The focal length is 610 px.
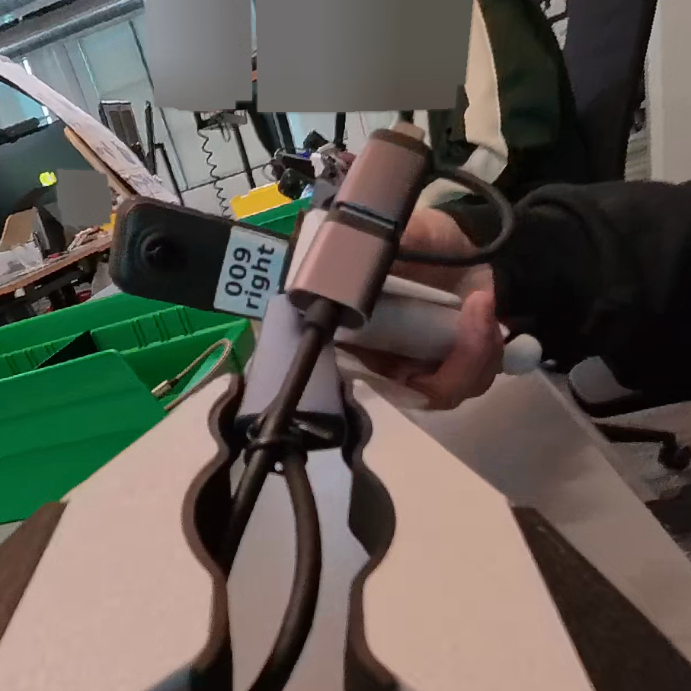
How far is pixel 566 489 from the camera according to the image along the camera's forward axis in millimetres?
283

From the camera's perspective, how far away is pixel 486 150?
0.997 metres

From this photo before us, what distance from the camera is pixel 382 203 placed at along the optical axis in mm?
133

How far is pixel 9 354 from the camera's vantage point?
56.2 cm

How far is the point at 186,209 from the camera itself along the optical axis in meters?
0.296

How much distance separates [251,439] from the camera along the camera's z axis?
11.2 centimetres

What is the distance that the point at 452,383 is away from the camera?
26.5 centimetres
